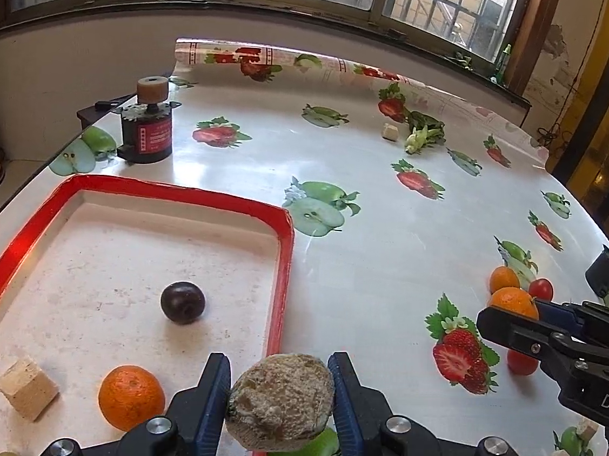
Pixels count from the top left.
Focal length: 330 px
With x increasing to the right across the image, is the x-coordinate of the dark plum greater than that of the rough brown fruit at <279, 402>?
No
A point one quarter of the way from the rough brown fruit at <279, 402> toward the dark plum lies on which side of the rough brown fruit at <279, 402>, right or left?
Left
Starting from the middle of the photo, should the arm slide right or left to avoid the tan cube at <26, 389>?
Right
